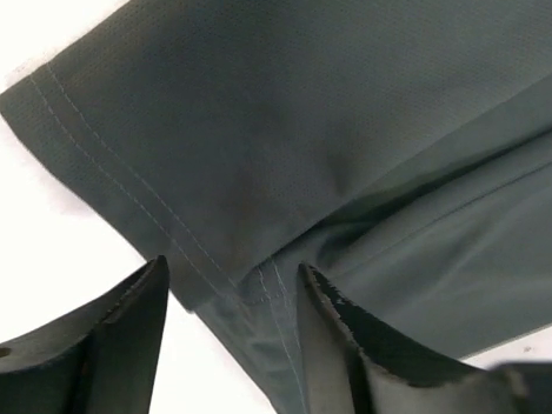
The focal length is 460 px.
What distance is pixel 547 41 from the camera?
0.528ft

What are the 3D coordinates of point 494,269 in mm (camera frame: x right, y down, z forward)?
(96, 28, 207)

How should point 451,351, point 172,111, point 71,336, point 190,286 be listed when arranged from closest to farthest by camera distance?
point 71,336, point 172,111, point 190,286, point 451,351

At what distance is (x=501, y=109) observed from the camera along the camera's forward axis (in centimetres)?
17.4

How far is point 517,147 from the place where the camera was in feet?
0.605

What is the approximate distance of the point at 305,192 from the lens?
0.167 meters

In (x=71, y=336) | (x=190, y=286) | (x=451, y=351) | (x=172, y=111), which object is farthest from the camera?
(x=451, y=351)

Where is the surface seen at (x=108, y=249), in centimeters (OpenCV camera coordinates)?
(-6.5, 1.7, 17.6)

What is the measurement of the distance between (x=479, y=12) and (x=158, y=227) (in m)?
0.129

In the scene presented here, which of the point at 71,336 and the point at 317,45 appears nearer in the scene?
the point at 71,336

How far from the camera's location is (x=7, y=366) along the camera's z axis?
0.061 m

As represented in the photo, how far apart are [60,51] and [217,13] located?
4.9cm

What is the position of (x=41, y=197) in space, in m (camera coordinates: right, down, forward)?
(-0.084, -0.004, 0.160)

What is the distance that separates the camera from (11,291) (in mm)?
177

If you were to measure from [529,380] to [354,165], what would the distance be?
5.36 inches

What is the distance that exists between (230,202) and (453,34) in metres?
0.094

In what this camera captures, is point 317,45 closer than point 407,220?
Yes

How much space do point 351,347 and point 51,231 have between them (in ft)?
0.428

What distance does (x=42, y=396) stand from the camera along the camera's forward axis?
60 millimetres

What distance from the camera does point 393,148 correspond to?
6.60 inches

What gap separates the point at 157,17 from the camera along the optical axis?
133 millimetres

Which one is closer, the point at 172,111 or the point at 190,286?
the point at 172,111

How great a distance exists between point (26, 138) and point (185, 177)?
0.050 meters
